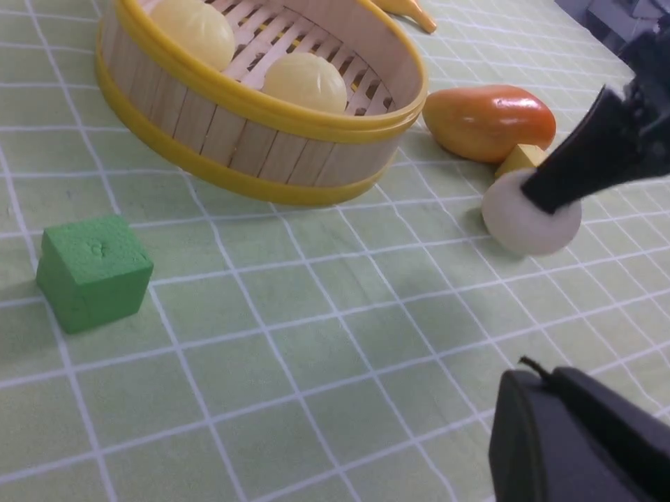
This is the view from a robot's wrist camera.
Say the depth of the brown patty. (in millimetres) There isn't a brown patty in this view.
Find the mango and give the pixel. (490, 122)
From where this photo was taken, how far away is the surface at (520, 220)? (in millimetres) 383 mm.
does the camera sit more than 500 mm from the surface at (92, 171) No.
